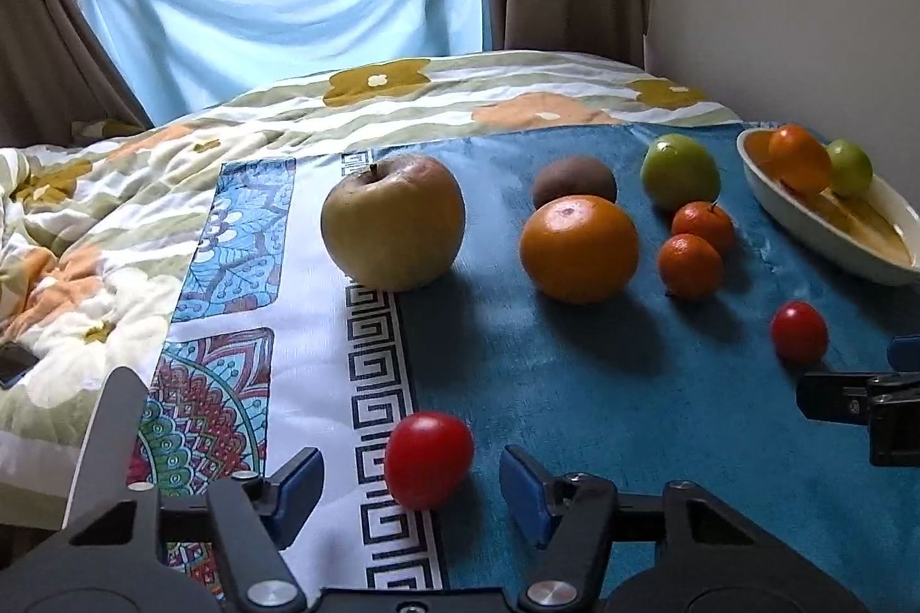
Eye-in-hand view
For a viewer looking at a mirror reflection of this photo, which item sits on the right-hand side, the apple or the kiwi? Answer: The apple
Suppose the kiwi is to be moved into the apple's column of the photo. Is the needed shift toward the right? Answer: No
